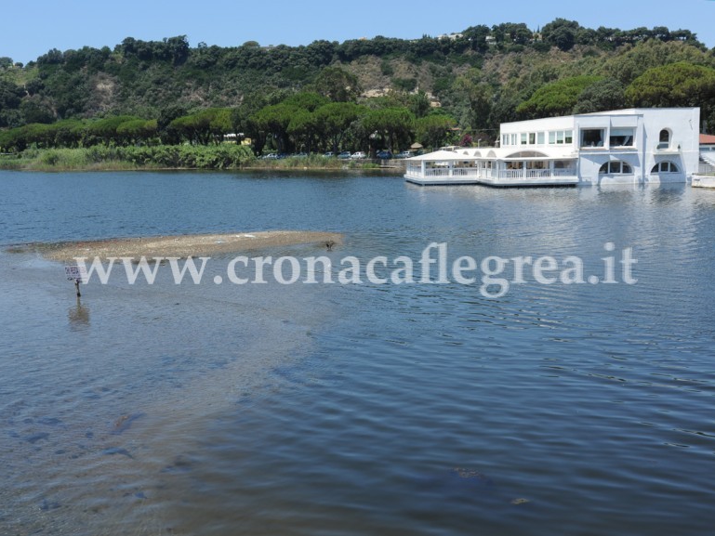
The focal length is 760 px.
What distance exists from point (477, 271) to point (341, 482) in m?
18.7

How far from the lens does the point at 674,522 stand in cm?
913

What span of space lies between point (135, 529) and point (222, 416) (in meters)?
4.00

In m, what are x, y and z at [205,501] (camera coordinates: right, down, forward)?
(-1.99, 3.06, 9.99)

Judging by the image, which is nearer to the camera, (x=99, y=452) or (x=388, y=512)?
(x=388, y=512)

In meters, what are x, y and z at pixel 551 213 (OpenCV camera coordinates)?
(12.34, -3.48, 48.44)

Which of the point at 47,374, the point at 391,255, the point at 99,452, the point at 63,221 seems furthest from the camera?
the point at 63,221

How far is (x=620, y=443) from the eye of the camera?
11.5 m

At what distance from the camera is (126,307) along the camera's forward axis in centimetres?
2320

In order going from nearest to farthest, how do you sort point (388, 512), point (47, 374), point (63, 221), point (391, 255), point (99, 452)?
point (388, 512) → point (99, 452) → point (47, 374) → point (391, 255) → point (63, 221)

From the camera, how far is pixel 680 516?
9.28 meters

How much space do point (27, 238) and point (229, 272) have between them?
59.9ft

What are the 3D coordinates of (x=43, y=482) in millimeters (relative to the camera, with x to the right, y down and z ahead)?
(-4468, 3054, 10822)

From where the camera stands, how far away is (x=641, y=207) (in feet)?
167

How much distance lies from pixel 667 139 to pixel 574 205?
24960 mm

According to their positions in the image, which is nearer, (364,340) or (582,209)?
(364,340)

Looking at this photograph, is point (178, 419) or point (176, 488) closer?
point (176, 488)

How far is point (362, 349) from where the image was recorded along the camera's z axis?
17.5m

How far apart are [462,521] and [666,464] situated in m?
3.46

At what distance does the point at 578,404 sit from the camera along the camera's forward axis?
1330 centimetres

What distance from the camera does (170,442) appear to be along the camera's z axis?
39.7 feet

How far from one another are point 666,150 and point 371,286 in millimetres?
54775

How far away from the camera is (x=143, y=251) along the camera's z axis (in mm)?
34408
